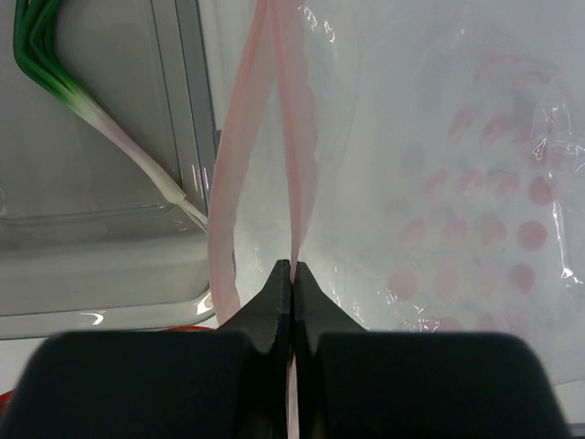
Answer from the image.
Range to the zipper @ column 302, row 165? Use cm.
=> 30.2 cm.
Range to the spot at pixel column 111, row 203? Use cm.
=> 31.0 cm.
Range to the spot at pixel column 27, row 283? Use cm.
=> 33.3 cm.
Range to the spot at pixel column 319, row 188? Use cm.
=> 30.8 cm.
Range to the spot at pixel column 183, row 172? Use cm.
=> 30.2 cm.
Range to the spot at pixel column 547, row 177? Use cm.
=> 29.2 cm.
